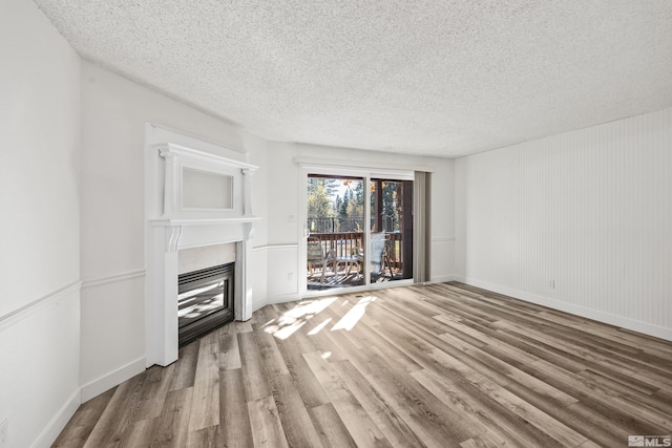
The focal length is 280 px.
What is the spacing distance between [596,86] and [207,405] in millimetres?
3921

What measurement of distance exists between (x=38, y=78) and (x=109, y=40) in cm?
49

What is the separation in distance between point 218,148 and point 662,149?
4711 millimetres

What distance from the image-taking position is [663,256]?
9.79 feet

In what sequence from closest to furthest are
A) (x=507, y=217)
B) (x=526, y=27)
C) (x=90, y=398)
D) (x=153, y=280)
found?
(x=526, y=27), (x=90, y=398), (x=153, y=280), (x=507, y=217)

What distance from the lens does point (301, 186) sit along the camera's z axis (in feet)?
14.1

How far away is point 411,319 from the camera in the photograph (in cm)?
353

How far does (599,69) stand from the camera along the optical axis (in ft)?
6.92

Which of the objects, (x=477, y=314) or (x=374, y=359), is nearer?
(x=374, y=359)

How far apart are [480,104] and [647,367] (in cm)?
269

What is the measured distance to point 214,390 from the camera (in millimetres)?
2084

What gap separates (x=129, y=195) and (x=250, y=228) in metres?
1.40

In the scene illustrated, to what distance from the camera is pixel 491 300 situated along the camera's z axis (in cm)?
427

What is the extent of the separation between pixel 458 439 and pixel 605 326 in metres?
2.95

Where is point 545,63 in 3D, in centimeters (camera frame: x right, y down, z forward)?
(150, -115, 203)

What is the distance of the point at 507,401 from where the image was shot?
1.95 m

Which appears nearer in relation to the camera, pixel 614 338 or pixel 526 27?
pixel 526 27

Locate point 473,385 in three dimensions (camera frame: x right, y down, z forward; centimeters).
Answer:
(103, 122, 214)

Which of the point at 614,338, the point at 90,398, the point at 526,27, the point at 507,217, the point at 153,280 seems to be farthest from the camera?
the point at 507,217

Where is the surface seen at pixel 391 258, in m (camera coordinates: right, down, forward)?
(1.04, 0.66, 5.37)

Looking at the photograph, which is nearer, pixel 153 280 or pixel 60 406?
pixel 60 406

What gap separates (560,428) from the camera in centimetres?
169

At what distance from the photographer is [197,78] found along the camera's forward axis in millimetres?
2258
